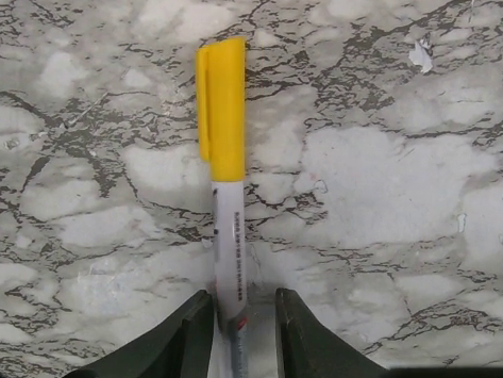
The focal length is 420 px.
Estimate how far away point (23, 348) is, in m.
0.155
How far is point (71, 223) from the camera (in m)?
0.142
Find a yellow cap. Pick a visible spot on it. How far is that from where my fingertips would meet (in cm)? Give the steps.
Where the fingertips would meet: at (243, 298), depth ≈ 14.9 cm
Yellow cap: at (220, 62), depth ≈ 11.6 cm
Ahead = object depth − fingertip depth = 11.6 − 14.9 = -3.3 cm
Right of the fingertips ≈ -0.5 cm
Down from the fingertips ≈ -7.0 cm
Total distance = √(ahead² + right² + down²) = √((-3.3)² + (-0.5)² + (-7.0)²) = 7.8 cm
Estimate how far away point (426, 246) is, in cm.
14.8
